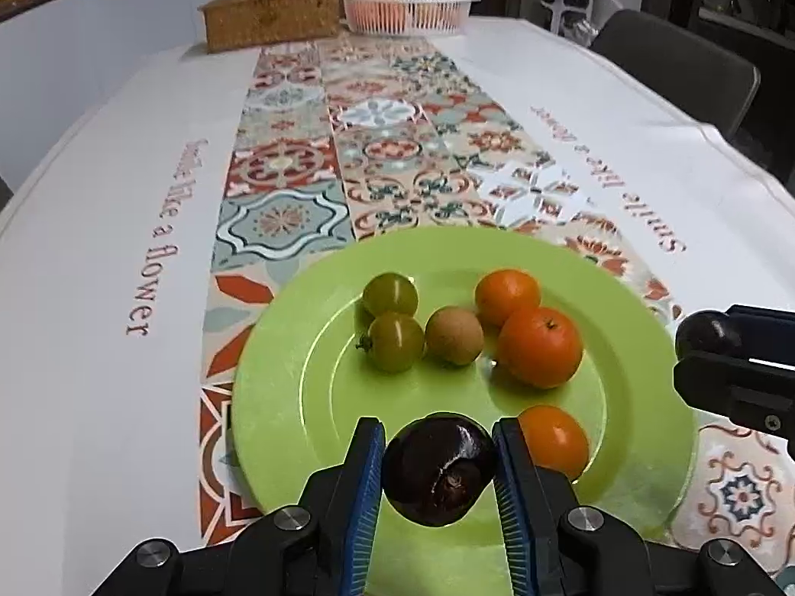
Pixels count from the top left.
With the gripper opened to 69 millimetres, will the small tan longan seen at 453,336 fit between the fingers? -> Yes.
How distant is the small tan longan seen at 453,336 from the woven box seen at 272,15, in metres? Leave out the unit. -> 0.775
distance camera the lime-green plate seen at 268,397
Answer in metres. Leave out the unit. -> 0.198
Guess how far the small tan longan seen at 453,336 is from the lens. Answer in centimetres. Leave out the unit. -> 21.9
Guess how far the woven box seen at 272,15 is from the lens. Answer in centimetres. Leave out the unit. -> 68.3
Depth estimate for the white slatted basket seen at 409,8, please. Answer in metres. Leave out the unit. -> 0.722
